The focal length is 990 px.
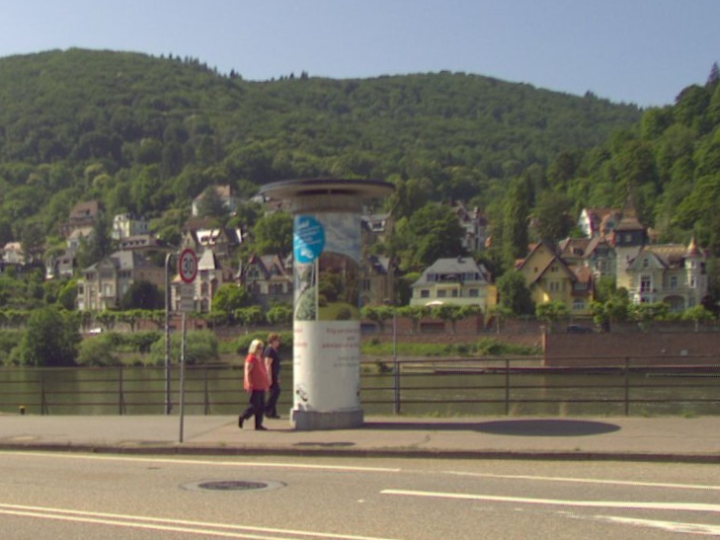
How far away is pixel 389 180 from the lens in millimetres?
17631

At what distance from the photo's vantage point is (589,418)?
60.5 ft

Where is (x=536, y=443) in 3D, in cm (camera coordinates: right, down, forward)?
(250, 248, 1531)

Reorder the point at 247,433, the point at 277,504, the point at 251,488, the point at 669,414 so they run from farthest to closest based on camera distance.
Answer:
1. the point at 669,414
2. the point at 247,433
3. the point at 251,488
4. the point at 277,504

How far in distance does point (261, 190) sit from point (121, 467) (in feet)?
19.8

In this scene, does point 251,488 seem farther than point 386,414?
No

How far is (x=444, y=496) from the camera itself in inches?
432

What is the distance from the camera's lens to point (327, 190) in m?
18.0

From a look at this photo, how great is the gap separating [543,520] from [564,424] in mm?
8400

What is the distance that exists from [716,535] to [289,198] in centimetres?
1160

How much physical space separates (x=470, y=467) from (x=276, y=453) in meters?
3.07

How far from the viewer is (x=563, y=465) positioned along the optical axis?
13918 millimetres

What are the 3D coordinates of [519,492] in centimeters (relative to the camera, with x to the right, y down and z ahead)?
(168, 236, 1134)

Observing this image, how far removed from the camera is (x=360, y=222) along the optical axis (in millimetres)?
17981

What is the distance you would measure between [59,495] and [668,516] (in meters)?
6.12

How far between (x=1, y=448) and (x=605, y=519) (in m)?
10.8

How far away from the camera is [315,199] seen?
57.9 feet

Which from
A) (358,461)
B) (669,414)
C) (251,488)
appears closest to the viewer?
(251,488)

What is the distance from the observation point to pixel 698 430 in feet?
53.6

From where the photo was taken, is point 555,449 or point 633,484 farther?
point 555,449

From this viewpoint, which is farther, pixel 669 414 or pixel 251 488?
pixel 669 414

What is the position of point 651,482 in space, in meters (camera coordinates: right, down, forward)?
(3.28, 2.43, 12.44)

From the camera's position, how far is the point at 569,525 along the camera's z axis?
30.1 ft
